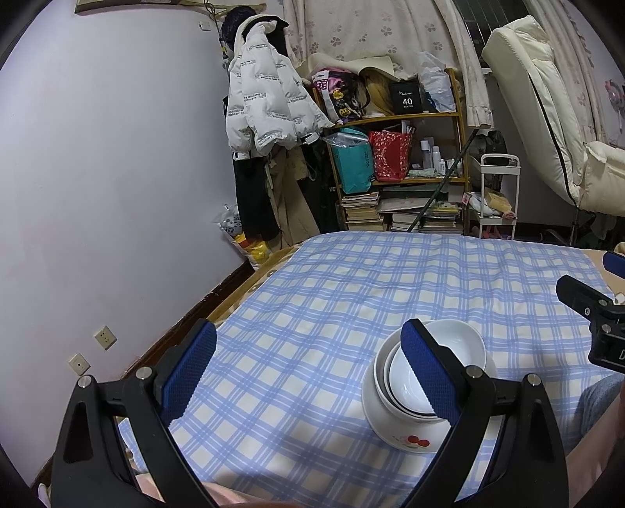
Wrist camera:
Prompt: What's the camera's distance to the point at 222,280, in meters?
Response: Maybe 1.345 meters.

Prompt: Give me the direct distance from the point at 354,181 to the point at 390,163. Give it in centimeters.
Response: Estimated: 19.9 centimeters.

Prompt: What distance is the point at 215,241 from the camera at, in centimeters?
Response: Its depth is about 127.4 centimeters.

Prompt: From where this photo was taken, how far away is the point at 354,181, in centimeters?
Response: Maybe 113.7 centimeters.

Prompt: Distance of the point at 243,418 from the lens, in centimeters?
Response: 27.6 centimeters from the camera.

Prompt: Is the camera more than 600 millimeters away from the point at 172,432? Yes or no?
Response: no

